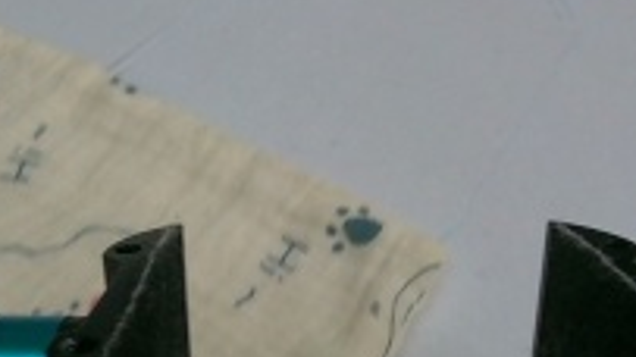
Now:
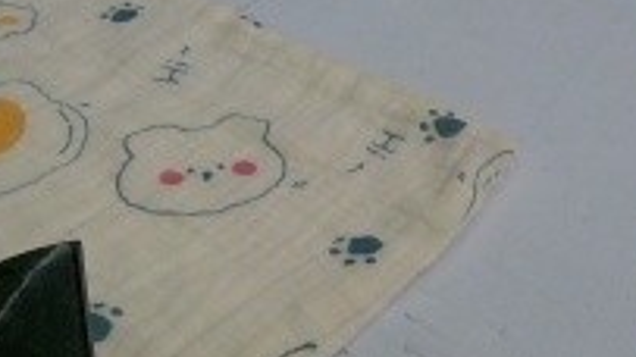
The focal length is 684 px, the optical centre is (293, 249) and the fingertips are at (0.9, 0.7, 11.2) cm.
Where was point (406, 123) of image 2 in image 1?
[310, 225]
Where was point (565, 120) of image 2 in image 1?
[504, 207]
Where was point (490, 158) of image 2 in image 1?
[411, 276]
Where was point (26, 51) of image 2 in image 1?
out of view
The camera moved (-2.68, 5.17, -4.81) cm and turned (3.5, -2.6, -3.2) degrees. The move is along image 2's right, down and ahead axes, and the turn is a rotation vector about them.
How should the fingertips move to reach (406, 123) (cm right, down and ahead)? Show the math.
In image 1: (310, 225)
Lens distortion: small
Without the rotation = (310, 225) rotated by (-3.5, 2.6, 3.2) degrees = (341, 269)
Shift in y = 269 − 123 = 146 px
Pixels from centre = 269 − 249 = 20 px
Depth = (focal length × move down − pixels from centre × move ahead) ÷ shift = (684 × 5.17 − 20 × (-4.81)) ÷ 146 = (3536.28 − (-96.2)) ÷ 146 = 3632.48 ÷ 146 = 24.9 cm
Right of the camera = (x − centre x) × depth ÷ focal length = (406 − 293) × 24.9 ÷ 684 = 4.1 cm
Down from the camera = (y − centre y) × depth ÷ focal length = (123 − 249) × 24.9 ÷ 684 = -4.6 cm
Offset = (right, down, depth) − fingertips = (4.1, -4.6, 24.9) − (0.9, 0.7, 11.2) = (3.2, -5.3, 13.7) cm
Is that point where the fingertips would close? no
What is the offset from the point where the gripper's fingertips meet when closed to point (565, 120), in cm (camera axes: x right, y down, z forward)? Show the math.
In image 1: (504, 207)
Lens distortion: small
Without the rotation = (504, 207) rotated by (-3.5, 2.6, 3.2) degrees = (539, 261)
Shift in y = 261 − 120 = 141 px
Pixels from centre = 261 − 249 = 12 px
Depth = (focal length × move down − pixels from centre × move ahead) ÷ shift = (684 × 5.17 − 12 × (-4.81)) ÷ 141 = (3536.28 − (-57.72)) ÷ 141 = 3594 ÷ 141 = 25.5 cm
Right of the camera = (x − centre x) × depth ÷ focal length = (565 − 293) × 25.5 ÷ 684 = 10.1 cm
Down from the camera = (y − centre y) × depth ÷ focal length = (120 − 249) × 25.5 ÷ 684 = -4.8 cm
Offset = (right, down, depth) − fingertips = (10.1, -4.8, 25.5) − (0.9, 0.7, 11.2) = (9.2, -5.5, 14.3) cm
Is that point where the fingertips would close? no
